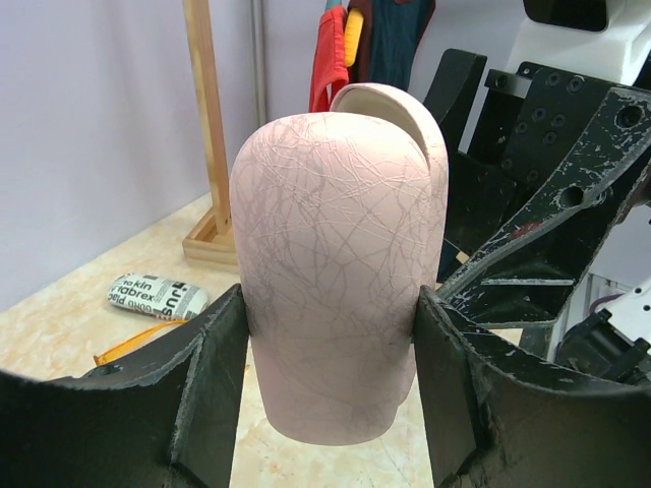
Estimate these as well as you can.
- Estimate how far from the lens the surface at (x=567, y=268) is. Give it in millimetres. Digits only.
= 171
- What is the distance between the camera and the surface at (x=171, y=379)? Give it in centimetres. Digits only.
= 7.5
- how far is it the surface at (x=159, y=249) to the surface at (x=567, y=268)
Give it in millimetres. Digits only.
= 711
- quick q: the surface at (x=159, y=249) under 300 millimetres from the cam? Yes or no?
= no
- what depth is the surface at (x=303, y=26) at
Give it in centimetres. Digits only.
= 79.3
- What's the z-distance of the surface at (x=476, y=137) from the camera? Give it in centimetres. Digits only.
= 21.4
